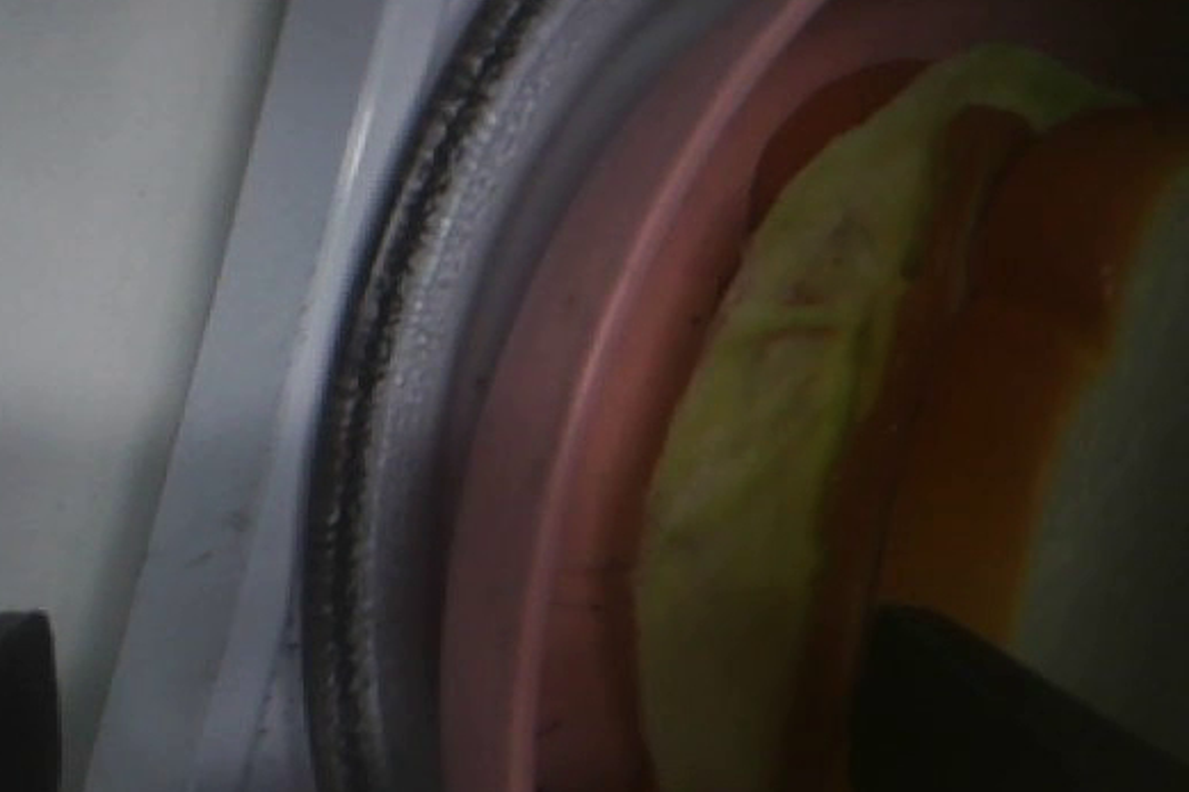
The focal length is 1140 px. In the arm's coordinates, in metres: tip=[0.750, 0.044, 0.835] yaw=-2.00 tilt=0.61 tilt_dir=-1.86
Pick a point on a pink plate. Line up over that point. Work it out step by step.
Pink plate: pixel (530, 576)
Spot straight below the gripper: (308, 578)
Offset right in the picture ≈ 0.011 m
Offset up in the picture ≈ 0.009 m
Picture right, in the arm's axes = (cos(yaw), sin(yaw)) = (cos(-2.00), sin(-2.00)) = (-0.416, -0.909)
Picture up, in the arm's axes = (-sin(yaw), cos(yaw)) = (0.909, -0.416)
Move = offset right × picture right + offset up × picture up = 0.011 × (-0.416, -0.909) + 0.009 × (0.909, -0.416) = (0.004, -0.014) m
Goal = tip + move = (0.750, 0.044) + (0.004, -0.014) = (0.754, 0.030) m
Distance to move = √(0.004² + (-0.014)²) = 0.015 m
Lined up to begin with (within 0.02 m)? 0.015 < 0.02, so yes
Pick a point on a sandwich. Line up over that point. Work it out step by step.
Sandwich: pixel (767, 418)
Spot straight below the gripper: (308, 578)
Offset right in the picture ≈ 0.064 m
Offset up in the picture ≈ 0.015 m
Picture right, in the arm's axes = (cos(yaw), sin(yaw)) = (cos(-2.00), sin(-2.00)) = (-0.416, -0.909)
Picture up, in the arm's axes = (-sin(yaw), cos(yaw)) = (0.909, -0.416)
Move = offset right × picture right + offset up × picture up = 0.064 × (-0.416, -0.909) + 0.015 × (0.909, -0.416) = (-0.013, -0.064) m
Goal = tip + move = (0.750, 0.044) + (-0.013, -0.064) = (0.737, -0.020) m
Distance to move = √((-0.013)² + (-0.064)²) = 0.065 m
Lined up to begin with (within 0.02 m)? 0.065 ≥ 0.02, so no
